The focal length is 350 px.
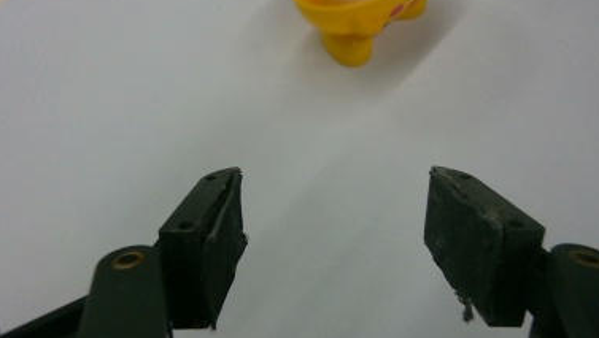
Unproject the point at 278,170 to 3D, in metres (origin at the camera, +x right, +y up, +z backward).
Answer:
(-0.012, -0.001, -0.207)

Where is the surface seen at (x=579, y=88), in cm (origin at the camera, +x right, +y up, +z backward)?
(18.2, 5.3, -21.7)

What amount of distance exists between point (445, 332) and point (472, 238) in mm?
110

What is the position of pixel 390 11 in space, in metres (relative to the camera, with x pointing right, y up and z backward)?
(0.053, 0.092, -0.198)

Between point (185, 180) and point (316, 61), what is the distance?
4.74 inches

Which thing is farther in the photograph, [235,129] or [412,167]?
[235,129]

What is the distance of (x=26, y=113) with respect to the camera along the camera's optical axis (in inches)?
9.49

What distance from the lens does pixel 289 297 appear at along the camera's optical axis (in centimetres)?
17.6

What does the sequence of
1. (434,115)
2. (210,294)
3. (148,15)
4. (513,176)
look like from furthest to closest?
1. (148,15)
2. (434,115)
3. (513,176)
4. (210,294)

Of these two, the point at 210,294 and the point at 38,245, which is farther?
the point at 38,245

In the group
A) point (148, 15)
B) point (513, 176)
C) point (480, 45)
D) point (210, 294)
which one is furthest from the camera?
point (148, 15)

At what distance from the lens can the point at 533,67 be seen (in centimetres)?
22.7

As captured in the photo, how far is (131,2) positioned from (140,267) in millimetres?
288

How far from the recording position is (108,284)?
0.062 meters

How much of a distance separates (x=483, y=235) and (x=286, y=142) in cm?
15.3

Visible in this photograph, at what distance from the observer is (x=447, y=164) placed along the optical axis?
0.659 feet

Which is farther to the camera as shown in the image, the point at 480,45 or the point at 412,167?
the point at 480,45

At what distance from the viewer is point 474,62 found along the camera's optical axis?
0.232 meters

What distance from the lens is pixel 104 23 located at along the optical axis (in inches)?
10.85

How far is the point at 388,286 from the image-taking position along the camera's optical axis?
174mm

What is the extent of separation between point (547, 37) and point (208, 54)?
242 mm

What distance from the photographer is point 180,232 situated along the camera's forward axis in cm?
6.9

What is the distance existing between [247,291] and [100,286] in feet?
0.408
